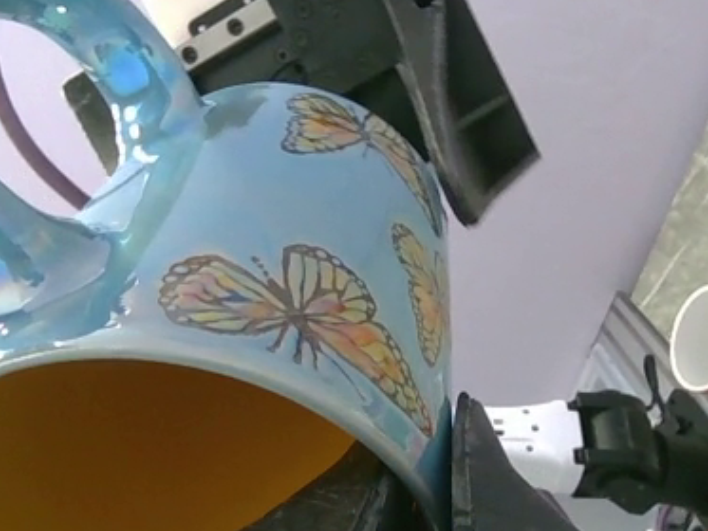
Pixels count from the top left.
> Do you think the surface at (74, 97) or the surface at (483, 249) is closer to the camera? Tell me briefly.
the surface at (74, 97)
> What is the Euclidean distance between the surface at (638, 294) and the surface at (483, 249)? (Unit: centimeters) Tell me briefly.
It comes to 19.0 cm.
> Depth reading at the surface at (638, 294)? (Unit: centimeters) Tell me briefly.
82.9 cm, roughly.
> I'm trying to figure out how much farther back the surface at (323, 228) is than the surface at (297, 385). Any idea? (Unit: centimeters) Tell me briefly.
That's about 3.2 cm.
